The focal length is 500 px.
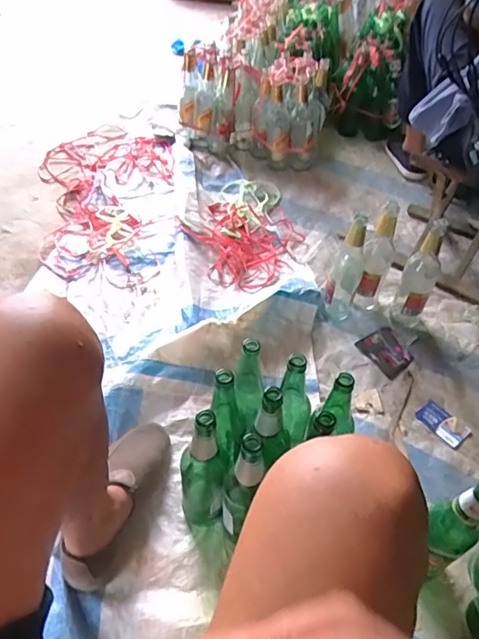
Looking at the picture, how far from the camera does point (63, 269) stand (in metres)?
1.26

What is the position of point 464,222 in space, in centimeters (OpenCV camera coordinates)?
(65.5, -28.3, 145.6)

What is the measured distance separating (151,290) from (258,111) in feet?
2.53

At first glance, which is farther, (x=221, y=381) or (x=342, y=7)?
(x=342, y=7)

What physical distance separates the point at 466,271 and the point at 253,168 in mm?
780

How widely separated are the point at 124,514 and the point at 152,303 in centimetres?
55.5

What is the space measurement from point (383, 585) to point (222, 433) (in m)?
0.50

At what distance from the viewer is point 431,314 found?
119.7cm

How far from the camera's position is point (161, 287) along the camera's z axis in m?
1.21

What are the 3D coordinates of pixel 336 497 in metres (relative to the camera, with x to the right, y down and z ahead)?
(0.056, 0.102, 0.287)

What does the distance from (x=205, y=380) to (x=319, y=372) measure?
243 mm

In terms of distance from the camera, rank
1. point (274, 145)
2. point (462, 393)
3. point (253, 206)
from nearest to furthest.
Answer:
point (462, 393)
point (253, 206)
point (274, 145)

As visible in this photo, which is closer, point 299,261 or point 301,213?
point 299,261

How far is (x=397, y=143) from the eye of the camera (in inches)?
70.42

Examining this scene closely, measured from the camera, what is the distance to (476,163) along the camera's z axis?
1.01 m

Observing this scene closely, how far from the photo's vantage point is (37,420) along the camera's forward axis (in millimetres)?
371

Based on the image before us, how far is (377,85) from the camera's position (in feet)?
5.74

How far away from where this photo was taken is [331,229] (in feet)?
4.70

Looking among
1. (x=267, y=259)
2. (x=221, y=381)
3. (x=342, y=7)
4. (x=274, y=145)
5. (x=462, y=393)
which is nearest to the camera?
(x=221, y=381)

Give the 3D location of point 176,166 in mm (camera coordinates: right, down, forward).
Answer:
(-198, -481, 1572)

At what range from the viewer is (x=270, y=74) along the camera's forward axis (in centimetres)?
146.9

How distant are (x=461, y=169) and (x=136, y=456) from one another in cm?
93.4

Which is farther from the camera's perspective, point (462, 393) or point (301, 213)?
point (301, 213)
